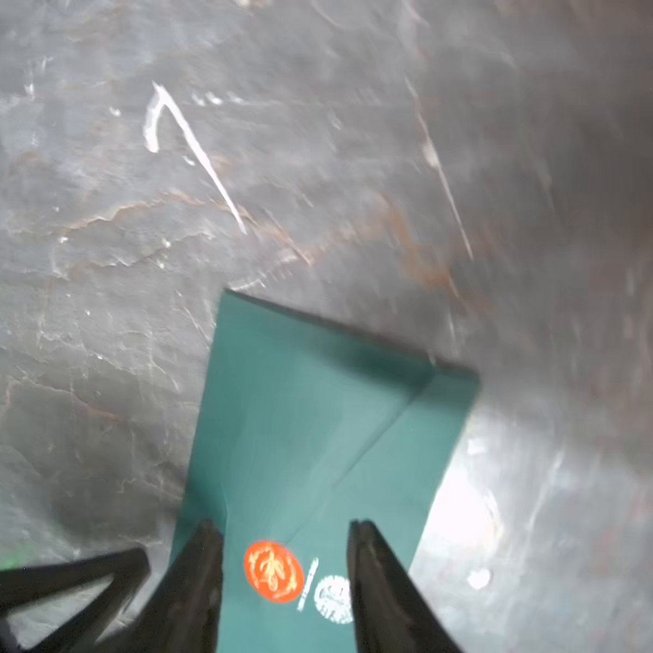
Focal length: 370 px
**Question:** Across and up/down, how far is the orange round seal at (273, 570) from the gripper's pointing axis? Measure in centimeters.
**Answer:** 0.9 centimeters left; 8.5 centimeters down.

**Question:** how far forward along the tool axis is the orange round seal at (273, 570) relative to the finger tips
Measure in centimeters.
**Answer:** Approximately 4.4 centimeters.

